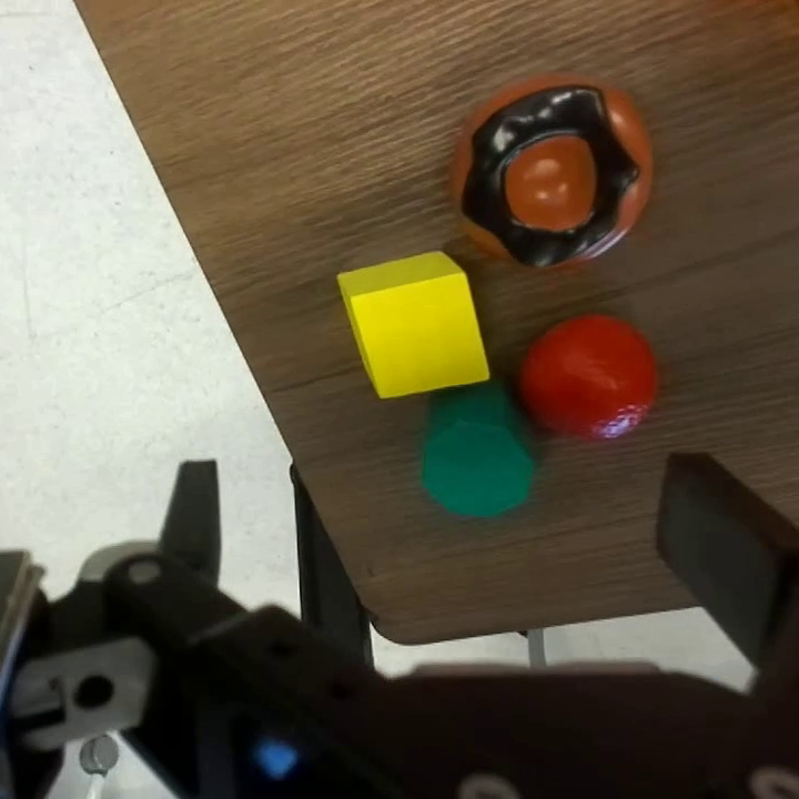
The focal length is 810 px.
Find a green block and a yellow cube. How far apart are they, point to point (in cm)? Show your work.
Green block: pixel (477, 458), depth ~ 27.5 cm
Yellow cube: pixel (408, 301), depth ~ 26.7 cm
Offset across the image ~ 5.8 cm
Depth offset = 27.5 - 26.7 = 0.8 cm
Total distance = sqrt(offset across the image**2 + depth offset**2) = sqrt(5.8**2 + 0.8**2) = 5.9 cm
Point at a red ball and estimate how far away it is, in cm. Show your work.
Pixel: (590, 367)
Opposite edges: (521, 377), (656, 377)
Size in the image = 656 - 521 = 135 px
Physical size ~ 4.2 cm
Distance from the camera = focal length * physical size / size in the image = 810 * 4.2 / 135 = 25.2 cm
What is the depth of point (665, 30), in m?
0.237
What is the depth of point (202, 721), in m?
0.095
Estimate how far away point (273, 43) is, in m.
0.262
